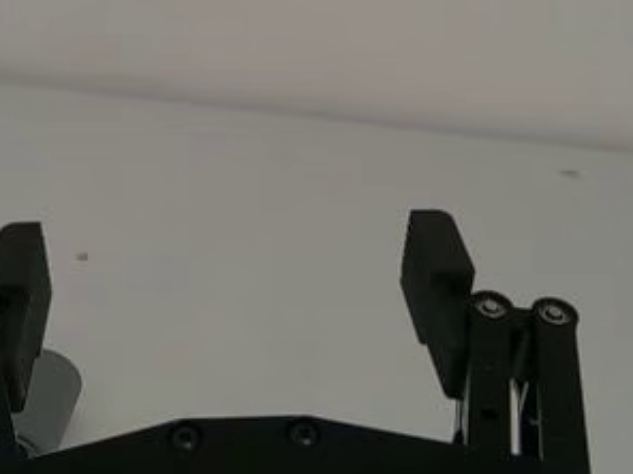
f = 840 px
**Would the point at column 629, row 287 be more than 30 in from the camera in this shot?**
No

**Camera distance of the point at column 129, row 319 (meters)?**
0.343 m

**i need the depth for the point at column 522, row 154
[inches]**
18.4 in

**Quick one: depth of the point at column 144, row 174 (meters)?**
0.419 m

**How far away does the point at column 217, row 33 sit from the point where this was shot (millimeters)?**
452 mm

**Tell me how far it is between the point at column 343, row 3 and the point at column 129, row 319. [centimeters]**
20.1 cm

